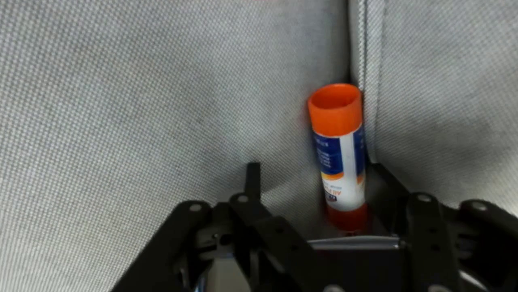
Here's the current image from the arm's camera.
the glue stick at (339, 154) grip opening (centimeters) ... 3
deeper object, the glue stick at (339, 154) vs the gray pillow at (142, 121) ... glue stick
